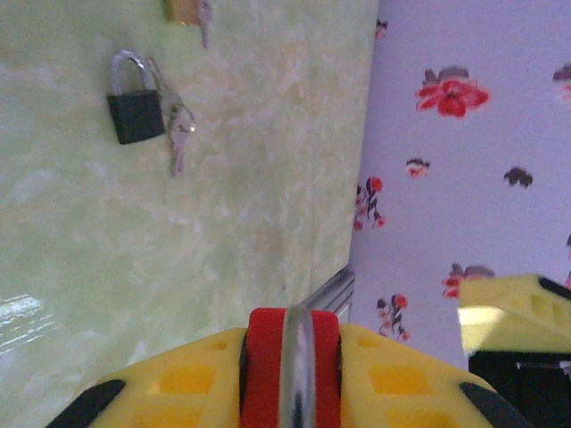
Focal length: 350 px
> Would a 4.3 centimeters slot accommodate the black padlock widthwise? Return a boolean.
true
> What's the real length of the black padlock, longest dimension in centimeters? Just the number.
5
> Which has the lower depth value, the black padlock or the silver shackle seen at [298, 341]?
silver shackle
